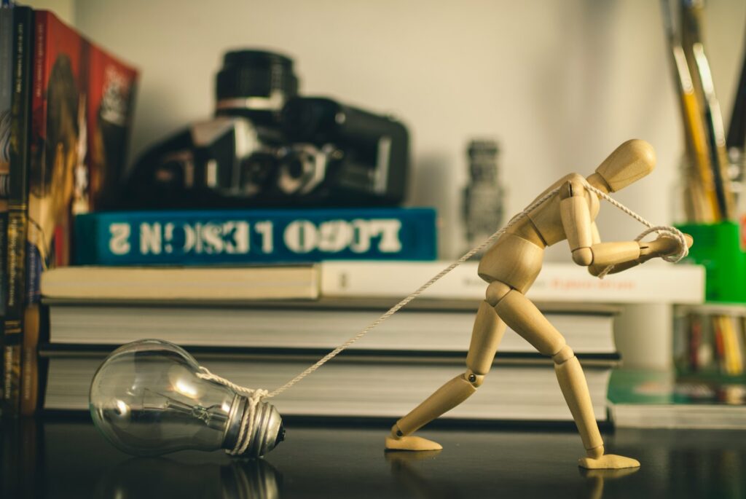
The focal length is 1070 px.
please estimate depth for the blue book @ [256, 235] Roughly 62.2 cm.
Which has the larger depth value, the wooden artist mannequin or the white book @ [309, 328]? The white book.
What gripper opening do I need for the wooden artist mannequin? Roughly 12.0 cm.
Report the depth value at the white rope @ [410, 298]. Roughly 52.5 cm.
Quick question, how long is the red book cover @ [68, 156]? Roughly 22.3 cm.
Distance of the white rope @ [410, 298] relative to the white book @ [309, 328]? Roughly 8.2 cm.
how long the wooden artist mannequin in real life Roughly 17.2 cm.
